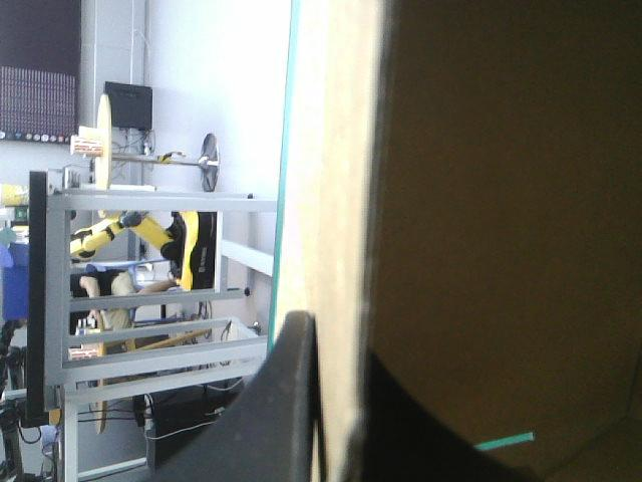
1. How far is the point at (311, 374) from me, looking through this camera? Don't use digits.
Nine centimetres.
2. How much distance separates the camera from the point at (357, 447)? Don't use digits.
Seven centimetres.
3. depth from camera for the point at (368, 420)
Don't use digits.
Seven centimetres.
4. Along the viewing direction, how far away is the point at (261, 428)? Don't use digits.
Seven centimetres.
5. 3 centimetres — is the point at (221, 445) closer than that to the camera?
No.
6. how far away is the point at (389, 378) from the camera in this shot
Don't use digits.
Nine centimetres.
7. Is distance camera to the point at (368, 429) smaller than 5 centimetres?
No.
